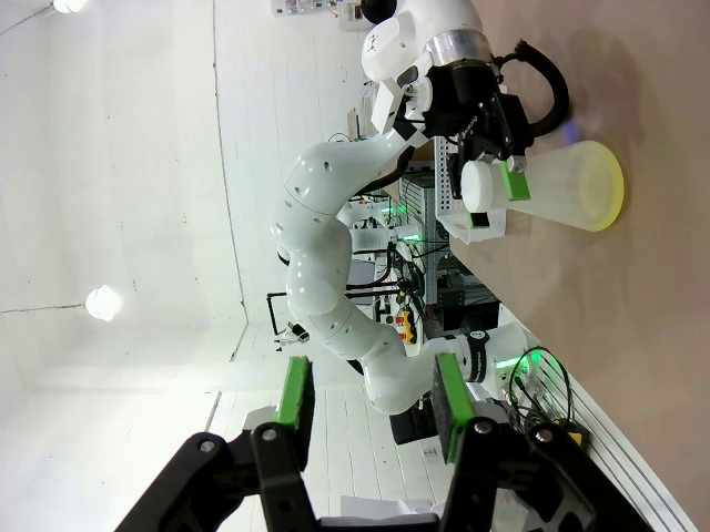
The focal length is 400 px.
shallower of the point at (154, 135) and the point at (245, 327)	point at (154, 135)
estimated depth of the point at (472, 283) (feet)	7.0
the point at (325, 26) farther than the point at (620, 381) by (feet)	11.3
